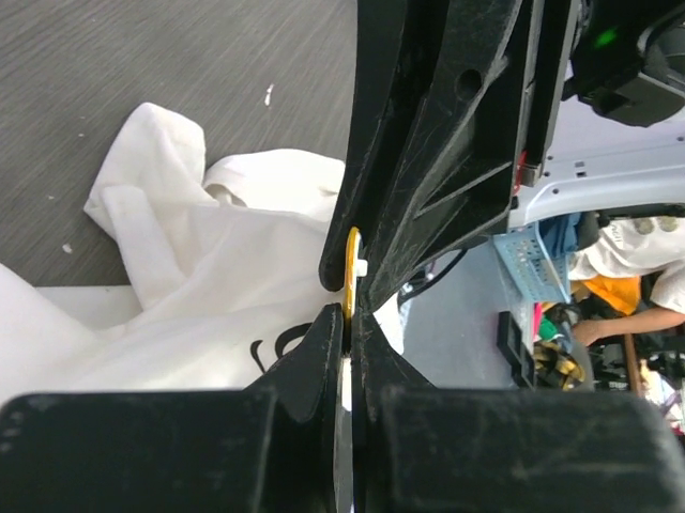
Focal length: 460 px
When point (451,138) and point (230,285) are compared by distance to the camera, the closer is point (451,138).
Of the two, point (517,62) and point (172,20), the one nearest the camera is point (517,62).
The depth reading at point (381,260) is 15 cm.
